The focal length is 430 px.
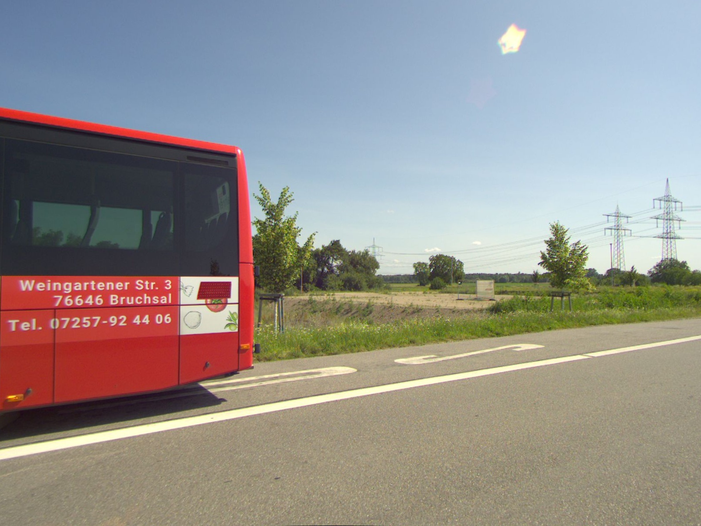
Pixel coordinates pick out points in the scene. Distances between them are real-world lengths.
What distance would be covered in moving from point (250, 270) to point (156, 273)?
1056mm

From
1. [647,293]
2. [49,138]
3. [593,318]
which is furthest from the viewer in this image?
[647,293]

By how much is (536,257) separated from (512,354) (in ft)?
37.7

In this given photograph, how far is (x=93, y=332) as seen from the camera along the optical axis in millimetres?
4085

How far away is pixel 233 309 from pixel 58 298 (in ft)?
5.50

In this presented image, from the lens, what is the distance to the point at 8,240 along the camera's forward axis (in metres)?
3.71

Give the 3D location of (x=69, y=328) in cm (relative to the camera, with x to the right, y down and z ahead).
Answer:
(-266, 59, 399)

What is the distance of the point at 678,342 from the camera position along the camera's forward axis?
9302 mm

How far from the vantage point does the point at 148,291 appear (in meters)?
4.40

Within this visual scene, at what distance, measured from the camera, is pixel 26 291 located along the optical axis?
3821 mm

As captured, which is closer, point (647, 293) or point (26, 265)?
point (26, 265)

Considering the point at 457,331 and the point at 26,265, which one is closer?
the point at 26,265

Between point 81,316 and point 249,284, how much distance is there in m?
1.72

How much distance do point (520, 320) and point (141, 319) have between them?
37.7ft

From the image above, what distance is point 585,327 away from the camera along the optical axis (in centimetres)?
1202

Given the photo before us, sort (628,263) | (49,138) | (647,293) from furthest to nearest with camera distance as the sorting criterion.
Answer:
(628,263)
(647,293)
(49,138)

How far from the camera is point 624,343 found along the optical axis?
9.03 metres

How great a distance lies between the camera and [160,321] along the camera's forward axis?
4.44 m

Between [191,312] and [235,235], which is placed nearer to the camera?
[191,312]

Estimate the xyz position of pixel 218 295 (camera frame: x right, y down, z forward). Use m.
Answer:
(-1.50, 0.35, 4.82)

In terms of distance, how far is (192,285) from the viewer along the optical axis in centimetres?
464

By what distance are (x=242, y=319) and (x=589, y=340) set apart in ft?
26.2

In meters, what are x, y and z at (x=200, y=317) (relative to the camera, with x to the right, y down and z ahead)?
(-1.64, 0.57, 4.67)
